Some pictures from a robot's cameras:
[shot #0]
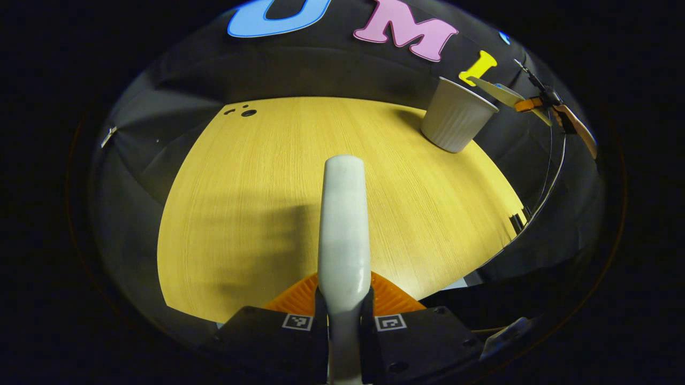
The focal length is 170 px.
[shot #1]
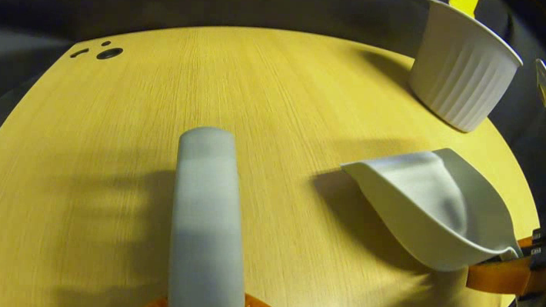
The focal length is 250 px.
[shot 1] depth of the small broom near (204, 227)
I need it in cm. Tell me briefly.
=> 11.3 centimetres from the camera.
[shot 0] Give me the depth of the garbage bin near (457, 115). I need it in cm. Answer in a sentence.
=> It's roughly 34.9 centimetres from the lens.
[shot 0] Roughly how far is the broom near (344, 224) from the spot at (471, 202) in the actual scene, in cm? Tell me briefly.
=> About 38.3 centimetres.
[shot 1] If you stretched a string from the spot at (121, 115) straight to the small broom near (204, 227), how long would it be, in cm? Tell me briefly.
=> Close to 22.3 centimetres.
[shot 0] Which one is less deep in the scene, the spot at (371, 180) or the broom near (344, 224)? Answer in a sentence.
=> The broom near (344, 224) sits closer.
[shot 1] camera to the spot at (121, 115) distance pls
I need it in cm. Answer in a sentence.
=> The camera is 25.1 centimetres from the spot at (121, 115).
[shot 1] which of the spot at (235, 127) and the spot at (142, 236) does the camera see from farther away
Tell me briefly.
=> Farther: the spot at (235, 127)
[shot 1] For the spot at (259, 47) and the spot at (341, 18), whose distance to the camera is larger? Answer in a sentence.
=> It would be the spot at (341, 18).
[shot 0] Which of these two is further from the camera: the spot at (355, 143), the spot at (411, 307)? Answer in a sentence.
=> The spot at (355, 143) is further.
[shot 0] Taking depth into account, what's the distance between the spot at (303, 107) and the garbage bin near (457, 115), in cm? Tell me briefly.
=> Just about 46.9 centimetres.
